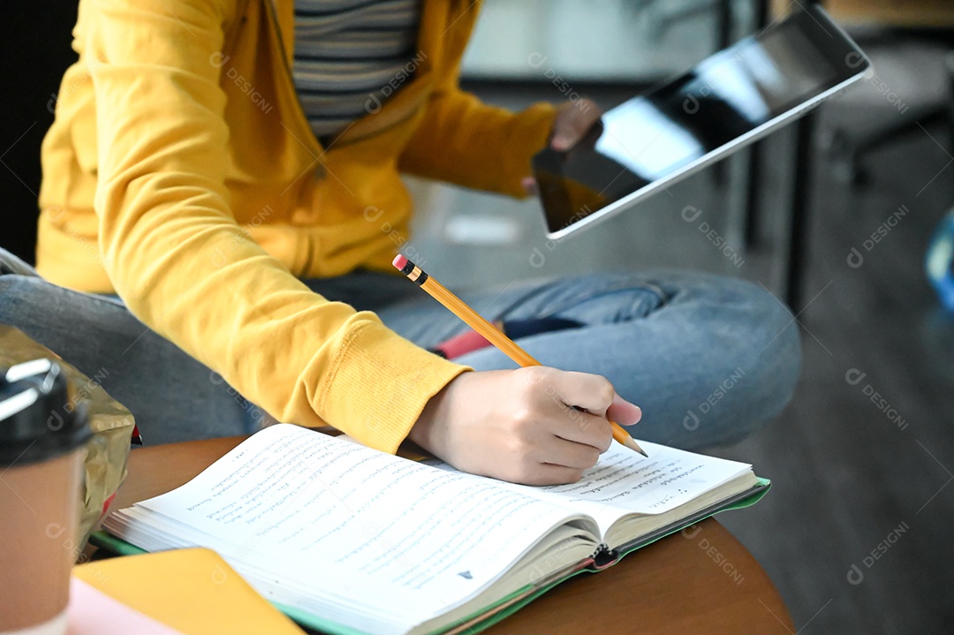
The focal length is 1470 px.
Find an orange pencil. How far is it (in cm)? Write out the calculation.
Pixel: (487, 331)
Edge pixels: (395, 259), (647, 455)
Span in pixels = √((647 − 395)² + (455 − 259)²) = 319 px
Real span ≈ 15.3 cm
Depth = focal length × real span ÷ span in pixels = 1470 × 15.3 ÷ 319 = 70.5 cm
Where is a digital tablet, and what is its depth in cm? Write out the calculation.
Pixel: (696, 120)
Edge pixels: (541, 203), (848, 37)
Span in pixels = √((848 − 541)² + (203 − 37)²) = 349 px
Real span ≈ 22.7 cm
Depth = focal length × real span ÷ span in pixels = 1470 × 22.7 ÷ 349 = 95.6 cm
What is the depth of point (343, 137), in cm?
99.4
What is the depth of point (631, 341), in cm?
85.6
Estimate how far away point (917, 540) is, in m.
1.302
